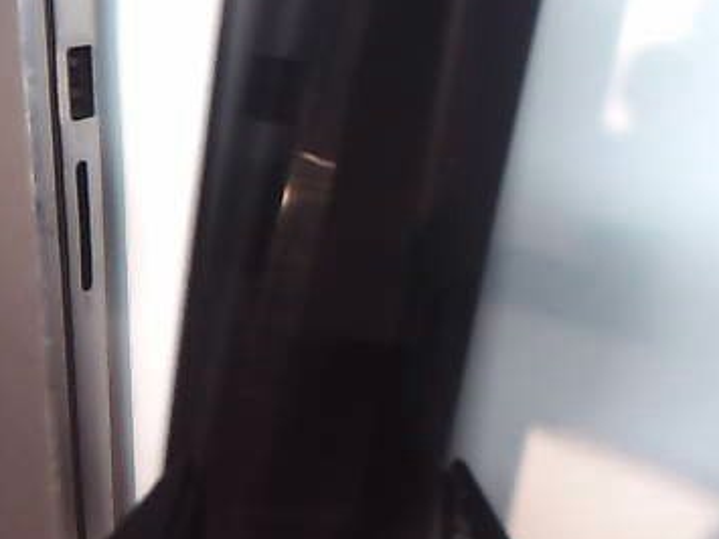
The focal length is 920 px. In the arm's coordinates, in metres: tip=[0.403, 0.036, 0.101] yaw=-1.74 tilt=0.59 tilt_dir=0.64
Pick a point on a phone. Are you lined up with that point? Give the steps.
Phone: pixel (361, 142)
Where the gripper would land: (524, 319)
Error right in the image ≈ -0.013 m
Error up in the image ≈ 0.032 m
Image right, in the arm's axes = (cos(yaw), sin(yaw)) = (cos(-1.74), sin(-1.74)) = (-0.168, -0.986)
Image up, in the arm's axes = (-sin(yaw), cos(yaw)) = (0.986, -0.168)
Move = error right · image right + error up · image up = -0.013 · (-0.168, -0.986) + 0.032 · (0.986, -0.168) = (0.034, 0.007) m
New position = tip + move = (0.403, 0.036) + (0.034, 0.007) = (0.437, 0.043) m
Distance to move = √(0.034² + 0.007²) = 0.035 m
Lined up (within 0.02 m)? 0.035 ≥ 0.02, so no
